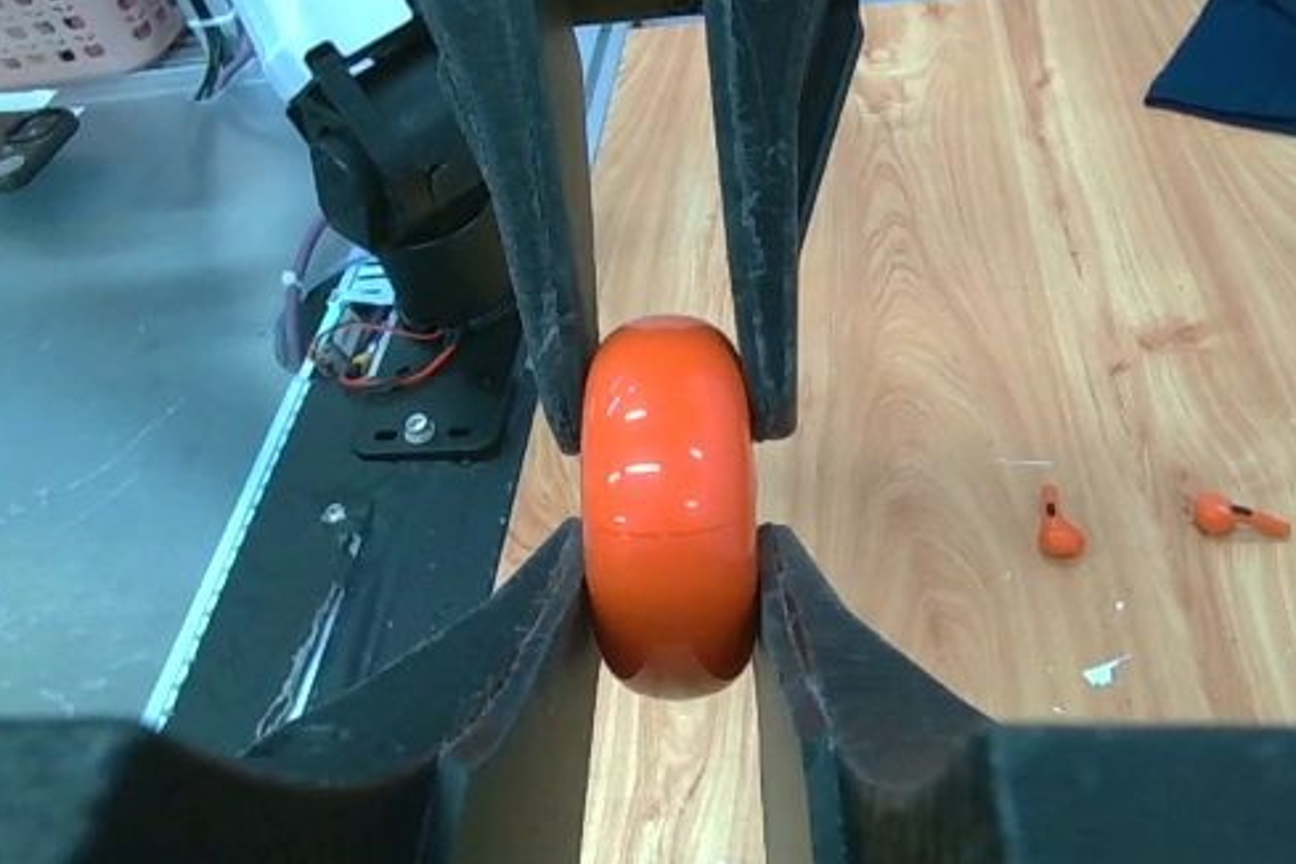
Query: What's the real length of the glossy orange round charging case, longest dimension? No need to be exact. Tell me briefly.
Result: It's 45 mm long.
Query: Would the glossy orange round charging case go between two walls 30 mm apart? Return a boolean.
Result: true
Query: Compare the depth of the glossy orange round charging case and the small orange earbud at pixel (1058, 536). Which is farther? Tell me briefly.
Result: Probably the small orange earbud.
